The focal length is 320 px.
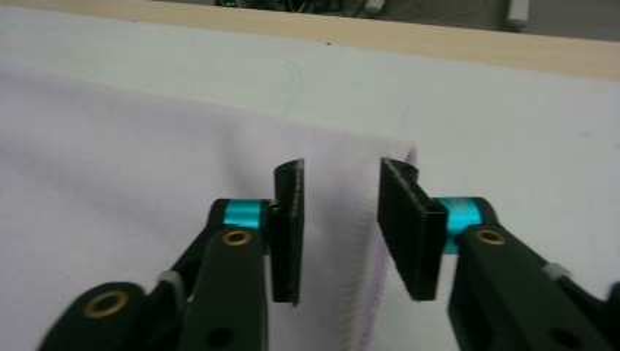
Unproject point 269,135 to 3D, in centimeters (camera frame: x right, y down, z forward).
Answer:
(-2.4, -2.4, 19.0)

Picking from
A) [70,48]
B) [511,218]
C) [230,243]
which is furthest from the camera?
[70,48]

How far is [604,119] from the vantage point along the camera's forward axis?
0.170 meters

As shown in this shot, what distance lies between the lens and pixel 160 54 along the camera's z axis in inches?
10.25

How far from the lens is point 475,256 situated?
0.064 meters

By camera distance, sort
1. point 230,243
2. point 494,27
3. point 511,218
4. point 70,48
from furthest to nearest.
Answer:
point 494,27
point 70,48
point 511,218
point 230,243

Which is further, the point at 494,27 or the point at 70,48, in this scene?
the point at 494,27

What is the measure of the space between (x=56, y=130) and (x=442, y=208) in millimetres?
253

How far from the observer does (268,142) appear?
0.187m

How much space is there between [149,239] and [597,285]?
0.639 ft

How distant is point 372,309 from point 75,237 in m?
0.152

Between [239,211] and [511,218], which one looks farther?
[511,218]

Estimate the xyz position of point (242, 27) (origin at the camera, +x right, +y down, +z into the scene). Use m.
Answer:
(-0.061, -0.134, 0.287)

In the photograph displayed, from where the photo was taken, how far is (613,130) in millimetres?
165

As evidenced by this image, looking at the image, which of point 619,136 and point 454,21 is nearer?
point 619,136

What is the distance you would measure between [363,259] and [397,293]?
0.76 inches

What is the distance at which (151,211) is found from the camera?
0.167m

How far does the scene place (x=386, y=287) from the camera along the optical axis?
0.430ft

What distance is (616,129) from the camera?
166 mm

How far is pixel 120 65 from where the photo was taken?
25.8cm

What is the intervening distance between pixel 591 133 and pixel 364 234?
13.3 centimetres

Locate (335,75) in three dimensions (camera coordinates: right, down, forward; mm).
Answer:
(18, -68, 217)

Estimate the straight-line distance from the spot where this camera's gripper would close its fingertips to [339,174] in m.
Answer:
0.056

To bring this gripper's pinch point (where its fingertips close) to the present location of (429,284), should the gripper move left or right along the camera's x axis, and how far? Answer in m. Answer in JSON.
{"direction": "right", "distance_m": 0.020}

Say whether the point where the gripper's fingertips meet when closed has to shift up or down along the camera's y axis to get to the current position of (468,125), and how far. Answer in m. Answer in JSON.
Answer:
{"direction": "up", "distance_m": 0.035}

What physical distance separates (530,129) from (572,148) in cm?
2.1

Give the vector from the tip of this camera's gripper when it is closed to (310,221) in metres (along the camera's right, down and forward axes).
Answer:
(-0.008, 0.016, 0.041)
